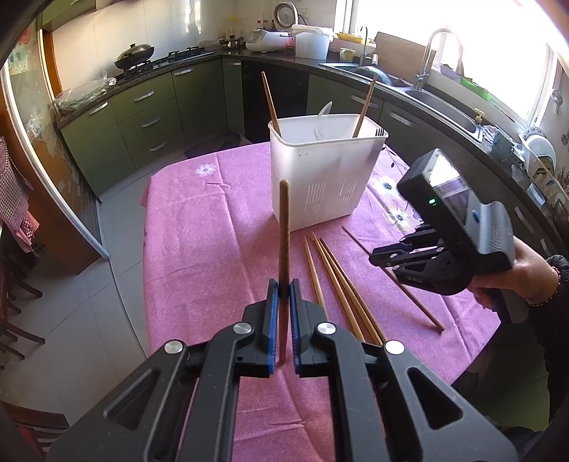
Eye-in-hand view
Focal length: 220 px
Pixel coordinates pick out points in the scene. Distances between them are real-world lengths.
I want to know how far pixel (239, 281) is from pixel (392, 127). Round it. Don't use digits.
=> Eighty centimetres.
Pixel (327, 182) and pixel (378, 357): which one is nearer to the camera?
=> Pixel (378, 357).
distance camera pixel (387, 262)
Round it. Don't use digits.
=> Twenty-four centimetres.
How far does the camera sit from pixel (392, 127)? Round it. Don't use digits.
=> Seventy centimetres.
